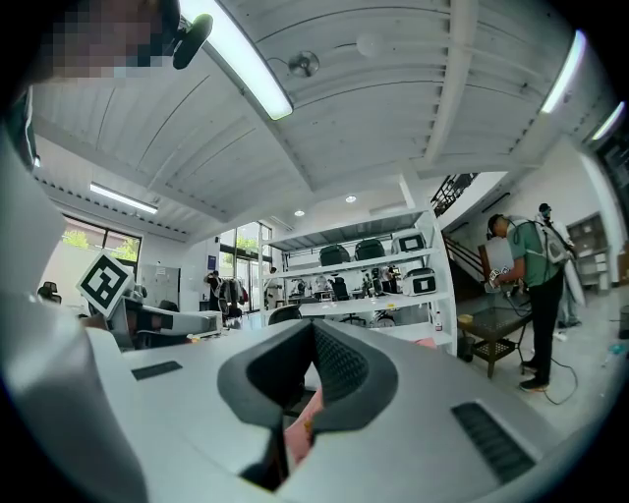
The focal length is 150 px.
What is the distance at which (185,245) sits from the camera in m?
3.486

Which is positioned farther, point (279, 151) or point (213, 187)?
point (213, 187)

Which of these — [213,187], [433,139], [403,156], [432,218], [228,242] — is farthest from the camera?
[228,242]

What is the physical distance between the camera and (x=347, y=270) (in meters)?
1.871

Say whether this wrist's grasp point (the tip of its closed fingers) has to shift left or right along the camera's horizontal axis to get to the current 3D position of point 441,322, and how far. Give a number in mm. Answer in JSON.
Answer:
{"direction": "right", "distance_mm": 1209}

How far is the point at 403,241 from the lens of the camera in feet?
4.305

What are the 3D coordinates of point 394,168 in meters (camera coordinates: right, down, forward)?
(1.157, -1.176, 1.875)

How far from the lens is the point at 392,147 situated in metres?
1.646

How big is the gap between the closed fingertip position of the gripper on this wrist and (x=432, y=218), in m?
1.585

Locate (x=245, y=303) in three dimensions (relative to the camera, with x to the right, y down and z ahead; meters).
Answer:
(-2.600, 2.017, 4.993)

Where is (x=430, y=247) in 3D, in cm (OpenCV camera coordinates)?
(120.1, -1.5, 132.0)

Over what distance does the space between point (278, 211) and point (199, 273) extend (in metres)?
3.340

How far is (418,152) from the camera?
5.482 feet

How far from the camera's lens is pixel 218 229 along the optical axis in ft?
10.027

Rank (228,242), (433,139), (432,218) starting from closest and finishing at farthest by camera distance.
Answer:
(432,218), (433,139), (228,242)

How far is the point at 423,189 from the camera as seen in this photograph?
1645mm

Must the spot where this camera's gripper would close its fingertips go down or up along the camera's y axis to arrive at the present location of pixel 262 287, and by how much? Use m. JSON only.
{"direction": "down", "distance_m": 0.402}

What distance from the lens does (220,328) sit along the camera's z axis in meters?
1.487

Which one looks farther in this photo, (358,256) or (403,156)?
(403,156)

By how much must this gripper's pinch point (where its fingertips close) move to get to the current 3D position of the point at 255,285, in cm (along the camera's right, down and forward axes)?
(-259.1, 153.0, 588.9)

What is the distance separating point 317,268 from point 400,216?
38.64 inches

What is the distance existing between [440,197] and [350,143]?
455.4 cm

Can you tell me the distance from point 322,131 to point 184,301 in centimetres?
465.5

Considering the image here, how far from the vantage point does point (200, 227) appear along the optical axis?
3.285 m

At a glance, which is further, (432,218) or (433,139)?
(433,139)

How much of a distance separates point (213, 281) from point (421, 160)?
206.54 inches

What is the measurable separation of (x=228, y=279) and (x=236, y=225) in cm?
257.4
